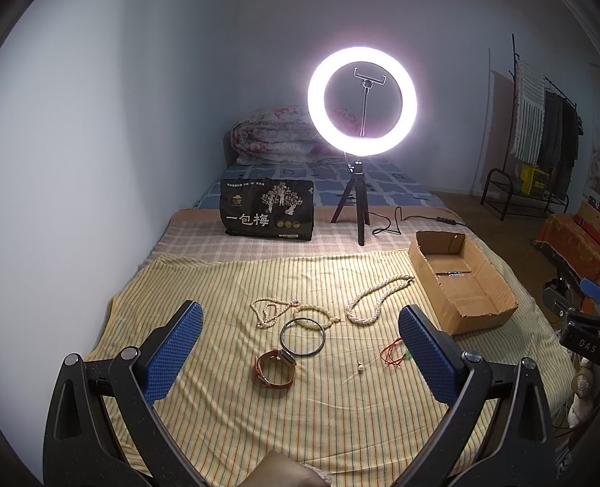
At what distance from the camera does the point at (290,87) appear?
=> 54.5 inches
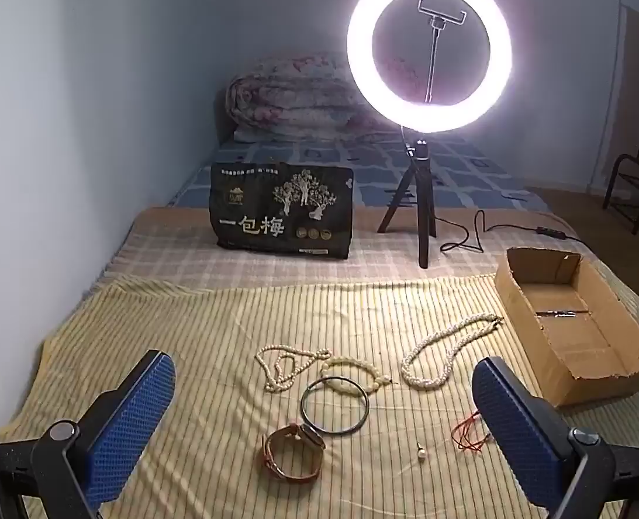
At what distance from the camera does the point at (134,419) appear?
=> 3.2 inches
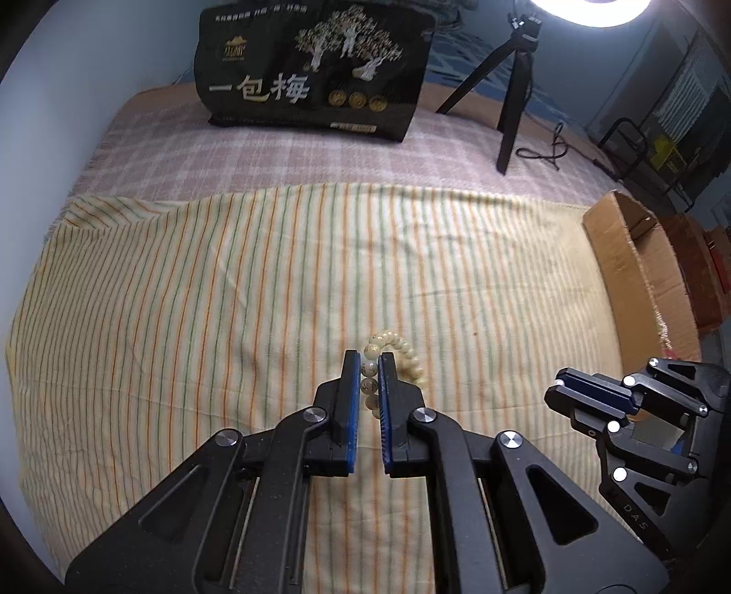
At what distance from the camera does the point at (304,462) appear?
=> 2.5 inches
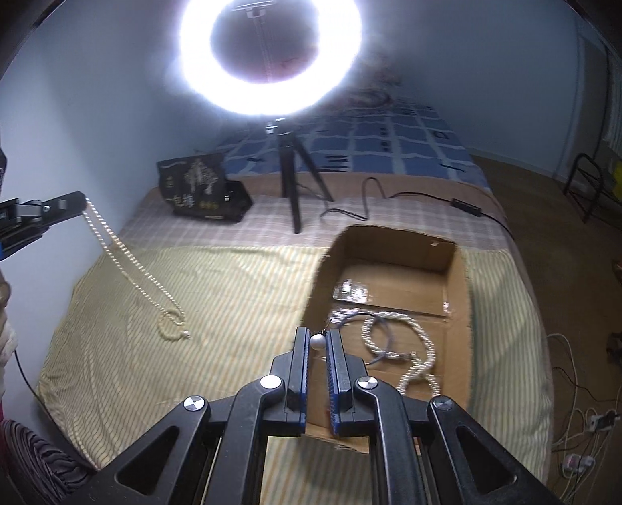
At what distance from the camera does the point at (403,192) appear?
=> 19.4 inches
